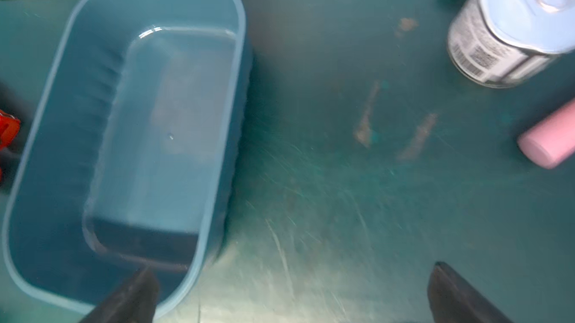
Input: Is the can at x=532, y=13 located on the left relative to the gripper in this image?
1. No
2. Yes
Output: 1
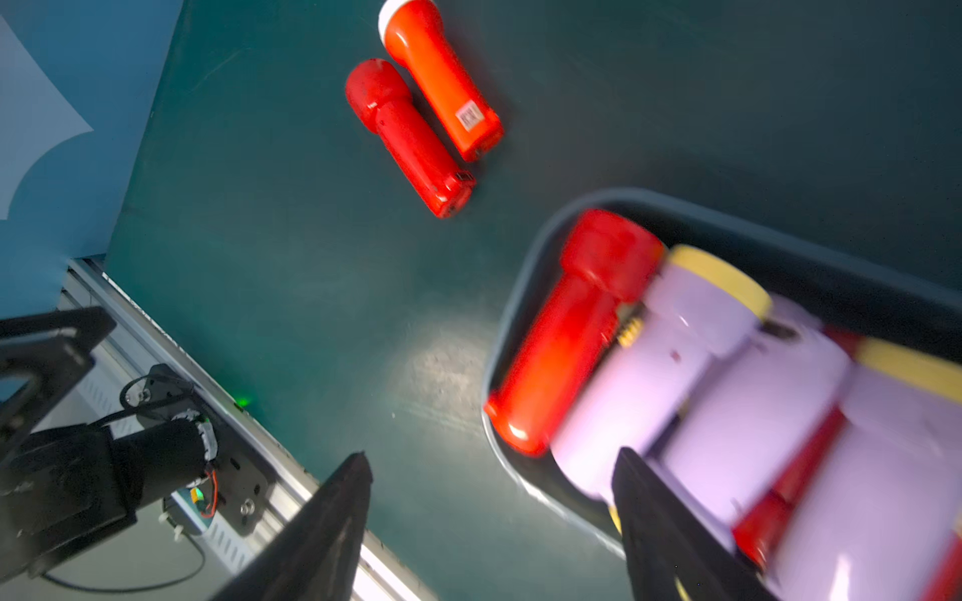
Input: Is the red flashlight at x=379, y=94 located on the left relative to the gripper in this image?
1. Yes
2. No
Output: 1
